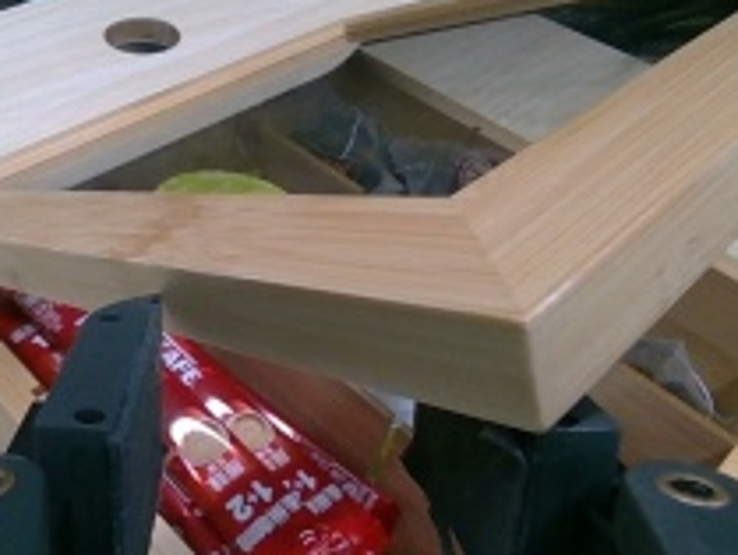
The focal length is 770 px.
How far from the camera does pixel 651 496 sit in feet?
0.23

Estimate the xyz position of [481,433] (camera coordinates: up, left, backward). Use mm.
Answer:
(-17, -12, -87)

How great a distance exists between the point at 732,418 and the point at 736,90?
18.3cm

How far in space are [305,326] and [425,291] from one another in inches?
0.67

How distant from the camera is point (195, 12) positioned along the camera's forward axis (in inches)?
20.73

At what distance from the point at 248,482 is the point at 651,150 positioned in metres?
0.14

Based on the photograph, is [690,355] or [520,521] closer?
[520,521]

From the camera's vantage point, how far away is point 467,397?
0.269ft

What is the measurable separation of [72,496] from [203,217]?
7.3cm

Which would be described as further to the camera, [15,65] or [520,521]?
[15,65]

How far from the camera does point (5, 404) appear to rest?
190 mm

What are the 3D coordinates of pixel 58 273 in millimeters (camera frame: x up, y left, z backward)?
(1, 67, -158)

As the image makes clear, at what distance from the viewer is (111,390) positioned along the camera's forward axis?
7.8cm

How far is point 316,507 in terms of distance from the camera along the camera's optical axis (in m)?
0.22

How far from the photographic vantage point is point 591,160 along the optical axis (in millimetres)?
106

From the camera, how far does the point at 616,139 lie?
0.11m

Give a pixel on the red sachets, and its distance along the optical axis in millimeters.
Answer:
(277, 514), 204 millimeters

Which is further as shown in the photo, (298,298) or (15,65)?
(15,65)
